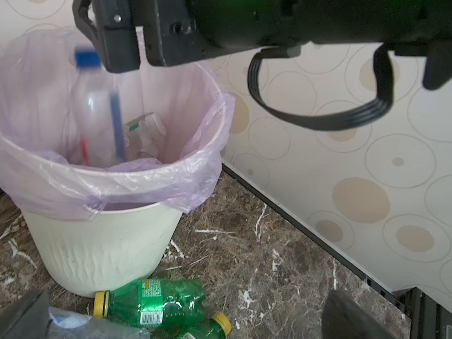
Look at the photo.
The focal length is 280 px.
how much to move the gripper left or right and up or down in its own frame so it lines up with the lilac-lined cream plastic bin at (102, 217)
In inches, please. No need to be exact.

3 inches to the left, then 3 inches down

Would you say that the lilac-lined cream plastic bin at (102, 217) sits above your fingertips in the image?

Yes

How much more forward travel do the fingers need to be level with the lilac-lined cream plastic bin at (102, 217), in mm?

Approximately 149 millimeters

